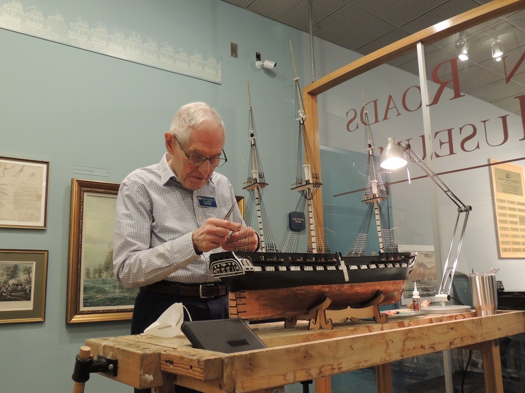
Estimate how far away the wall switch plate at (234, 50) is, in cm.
373.4
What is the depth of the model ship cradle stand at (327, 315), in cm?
167.3
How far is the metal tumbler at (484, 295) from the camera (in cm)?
210.9
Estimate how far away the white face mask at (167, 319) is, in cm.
145.6
